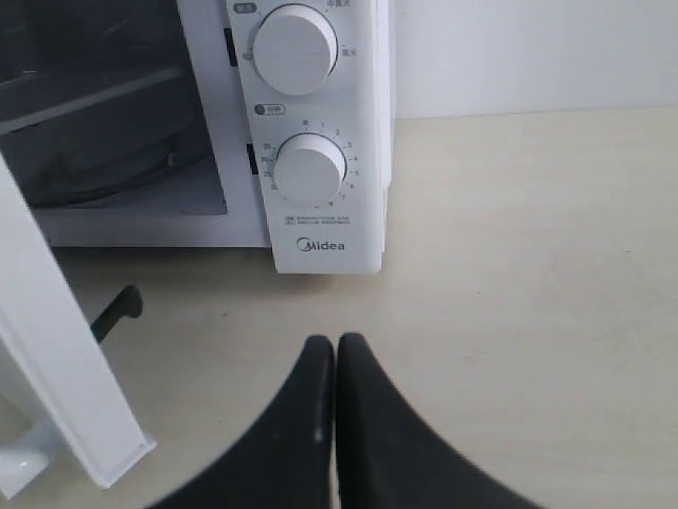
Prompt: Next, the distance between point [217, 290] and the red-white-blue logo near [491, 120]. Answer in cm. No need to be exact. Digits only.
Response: Not in frame.

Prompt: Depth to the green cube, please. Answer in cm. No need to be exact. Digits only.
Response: Not found.

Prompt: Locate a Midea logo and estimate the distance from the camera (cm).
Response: [318, 246], 38 cm

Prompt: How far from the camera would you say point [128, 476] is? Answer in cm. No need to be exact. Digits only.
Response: 29

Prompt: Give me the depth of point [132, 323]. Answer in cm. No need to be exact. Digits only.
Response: 39

